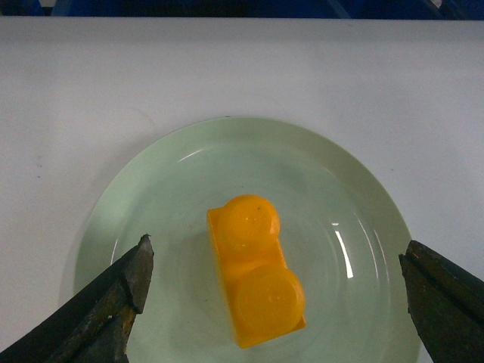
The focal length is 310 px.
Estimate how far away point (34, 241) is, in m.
0.170
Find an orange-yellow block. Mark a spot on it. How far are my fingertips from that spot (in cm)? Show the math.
Where the fingertips would meet: at (275, 257), depth ~ 10.0 cm
Orange-yellow block: at (256, 268), depth ~ 12.6 cm
Forward = object depth - fingertip depth = 12.6 - 10.0 = 2.6 cm
Right of the fingertips ~ -0.5 cm
Down from the fingertips ~ 1.0 cm
Distance = sqrt(forward**2 + right**2 + down**2) = sqrt(2.6**2 + (-0.5)**2 + 1.0**2) = 2.8 cm
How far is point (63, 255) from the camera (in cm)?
16.8
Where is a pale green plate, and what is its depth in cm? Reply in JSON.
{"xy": [165, 197], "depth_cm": 18.4}
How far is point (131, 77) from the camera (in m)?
0.223
